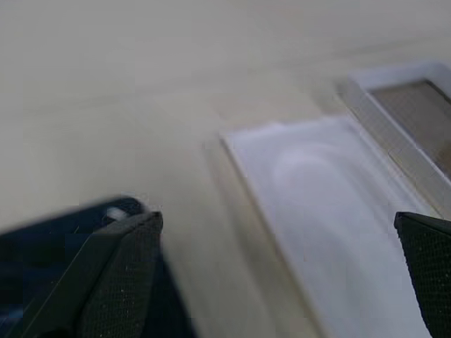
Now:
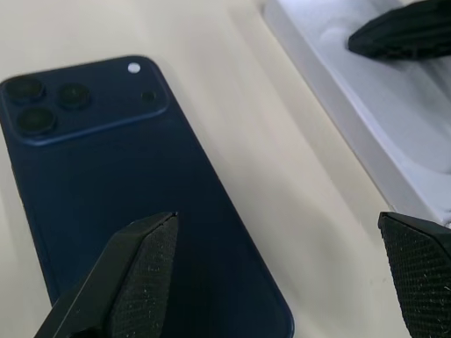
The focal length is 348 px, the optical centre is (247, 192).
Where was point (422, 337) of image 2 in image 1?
on the gripper
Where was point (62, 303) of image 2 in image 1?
on the gripper
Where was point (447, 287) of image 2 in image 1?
on the gripper
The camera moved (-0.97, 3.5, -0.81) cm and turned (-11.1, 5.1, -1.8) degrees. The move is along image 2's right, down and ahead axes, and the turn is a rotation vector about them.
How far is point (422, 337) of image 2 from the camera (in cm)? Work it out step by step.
Same point in image 1: it moves with the camera, so can't triangulate
Estimated depth ≈ 8.0 cm
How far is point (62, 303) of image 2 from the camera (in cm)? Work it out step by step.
Same point in image 1: it moves with the camera, so can't triangulate
Estimated depth ≈ 6.1 cm
